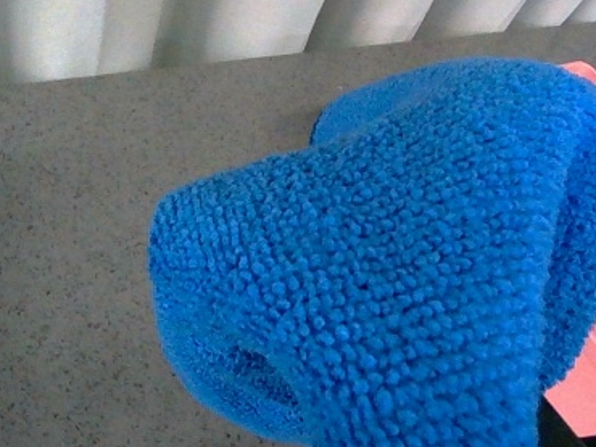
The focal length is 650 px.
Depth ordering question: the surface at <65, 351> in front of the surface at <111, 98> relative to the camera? yes
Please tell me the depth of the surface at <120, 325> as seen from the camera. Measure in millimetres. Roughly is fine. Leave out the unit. 408
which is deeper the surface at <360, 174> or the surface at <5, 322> surface at <5, 322>
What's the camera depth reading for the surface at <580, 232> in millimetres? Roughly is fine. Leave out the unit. 93
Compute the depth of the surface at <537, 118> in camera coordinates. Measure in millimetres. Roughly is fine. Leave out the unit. 86
